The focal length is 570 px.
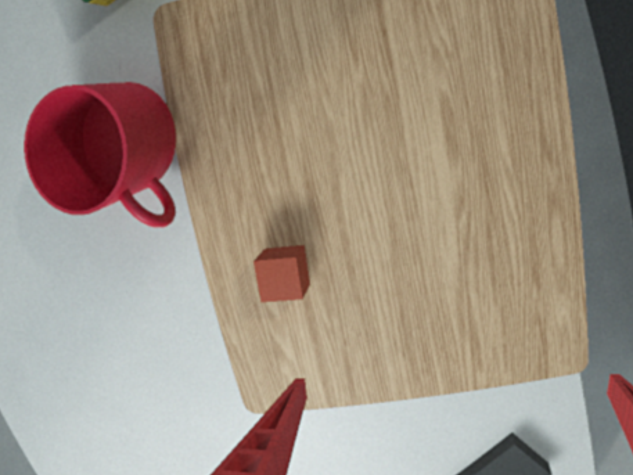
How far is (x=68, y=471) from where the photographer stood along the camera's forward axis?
0.565m

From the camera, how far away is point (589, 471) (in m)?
0.458

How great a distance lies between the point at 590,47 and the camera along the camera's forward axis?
3.245ft

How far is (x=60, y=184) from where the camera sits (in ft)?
1.321

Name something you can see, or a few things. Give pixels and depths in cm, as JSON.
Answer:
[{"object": "block", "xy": [281, 273], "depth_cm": 41.6}, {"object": "mug", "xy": [92, 148], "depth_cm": 44.8}]

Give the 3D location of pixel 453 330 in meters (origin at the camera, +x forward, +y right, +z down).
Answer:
(0.440, 0.109, 0.075)

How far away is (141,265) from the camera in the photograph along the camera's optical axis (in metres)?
0.473

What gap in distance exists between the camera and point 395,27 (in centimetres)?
38.6

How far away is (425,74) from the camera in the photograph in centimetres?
39.1

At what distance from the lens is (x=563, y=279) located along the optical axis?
0.413 m
